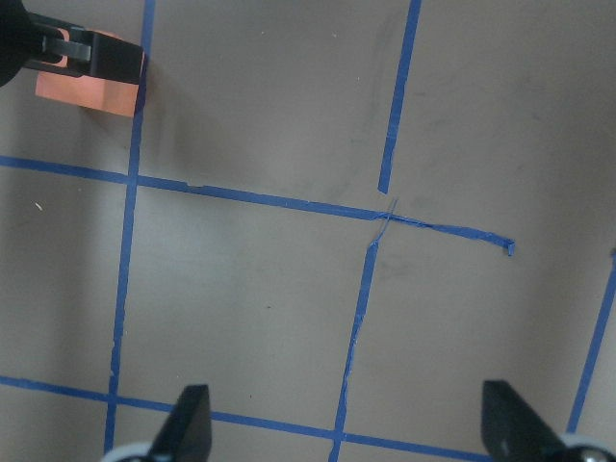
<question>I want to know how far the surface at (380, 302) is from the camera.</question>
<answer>44.9 cm or so.</answer>
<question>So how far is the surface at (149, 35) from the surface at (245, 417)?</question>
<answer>About 39.5 cm apart.</answer>
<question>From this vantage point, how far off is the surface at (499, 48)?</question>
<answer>Looks like 40.5 cm.</answer>
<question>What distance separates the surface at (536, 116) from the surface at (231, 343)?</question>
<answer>Looks like 36.9 cm.</answer>
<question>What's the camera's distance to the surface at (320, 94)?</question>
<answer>Close to 41.9 cm.</answer>
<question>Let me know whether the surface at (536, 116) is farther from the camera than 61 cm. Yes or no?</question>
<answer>No.</answer>
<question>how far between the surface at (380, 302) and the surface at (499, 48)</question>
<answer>Roughly 26.2 cm in a straight line.</answer>
